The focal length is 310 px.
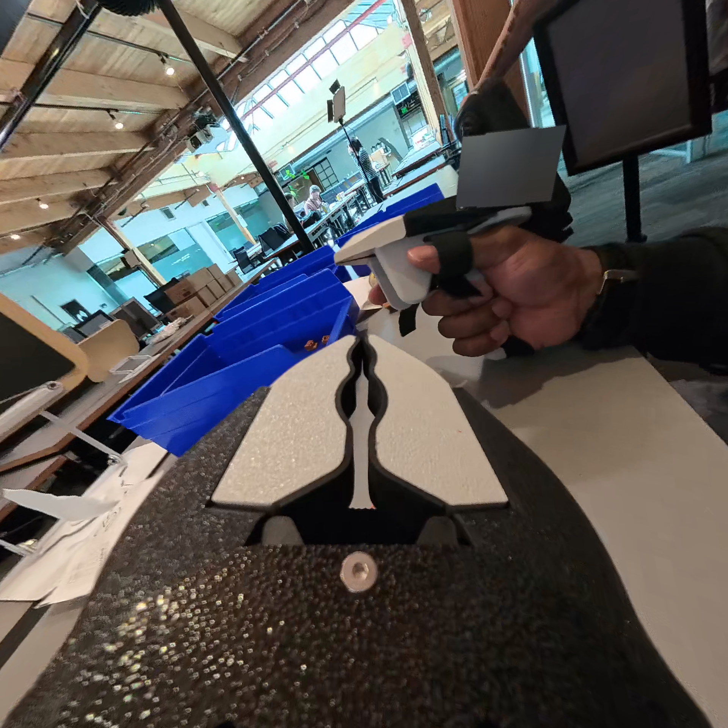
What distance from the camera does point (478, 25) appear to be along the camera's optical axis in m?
1.13

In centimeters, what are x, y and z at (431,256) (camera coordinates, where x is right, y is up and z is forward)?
(4.4, 7.1, 20.0)

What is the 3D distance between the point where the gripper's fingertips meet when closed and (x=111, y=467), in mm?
601

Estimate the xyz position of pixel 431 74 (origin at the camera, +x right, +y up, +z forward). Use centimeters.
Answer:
(97.7, 420.2, 443.3)

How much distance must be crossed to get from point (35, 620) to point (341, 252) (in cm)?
47.3

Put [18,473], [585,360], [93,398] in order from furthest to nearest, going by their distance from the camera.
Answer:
[93,398] > [18,473] > [585,360]

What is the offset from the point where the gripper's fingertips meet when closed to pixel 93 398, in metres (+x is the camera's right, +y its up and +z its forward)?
(-1.483, -0.199, 1.534)

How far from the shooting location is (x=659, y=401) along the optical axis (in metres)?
0.18

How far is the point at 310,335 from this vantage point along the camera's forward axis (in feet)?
1.67

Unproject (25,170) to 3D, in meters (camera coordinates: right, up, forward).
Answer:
(-5.100, 2.914, 4.598)

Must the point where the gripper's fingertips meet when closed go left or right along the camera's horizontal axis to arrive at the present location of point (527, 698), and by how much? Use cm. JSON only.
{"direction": "right", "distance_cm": 2.1}

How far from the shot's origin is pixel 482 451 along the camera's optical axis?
7.4cm

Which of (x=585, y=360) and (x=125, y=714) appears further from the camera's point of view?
(x=585, y=360)

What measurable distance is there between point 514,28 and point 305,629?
1.24 m

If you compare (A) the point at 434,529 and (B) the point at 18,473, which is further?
(B) the point at 18,473

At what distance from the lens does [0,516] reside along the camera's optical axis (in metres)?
1.10

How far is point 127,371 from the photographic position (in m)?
1.69

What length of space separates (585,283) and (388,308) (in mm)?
288

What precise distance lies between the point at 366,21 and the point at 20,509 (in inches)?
281.32

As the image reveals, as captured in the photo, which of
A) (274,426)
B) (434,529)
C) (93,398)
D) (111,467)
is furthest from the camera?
(93,398)

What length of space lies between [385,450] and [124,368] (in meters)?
2.20

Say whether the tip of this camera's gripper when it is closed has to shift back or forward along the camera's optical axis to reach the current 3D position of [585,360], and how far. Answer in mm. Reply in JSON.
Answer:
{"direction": "forward", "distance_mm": 89}

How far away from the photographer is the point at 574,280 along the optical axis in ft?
0.67

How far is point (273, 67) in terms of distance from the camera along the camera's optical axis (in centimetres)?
462.4

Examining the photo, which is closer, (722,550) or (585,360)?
(722,550)

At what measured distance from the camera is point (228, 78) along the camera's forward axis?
15.834ft

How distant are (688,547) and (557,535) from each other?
13.4 cm
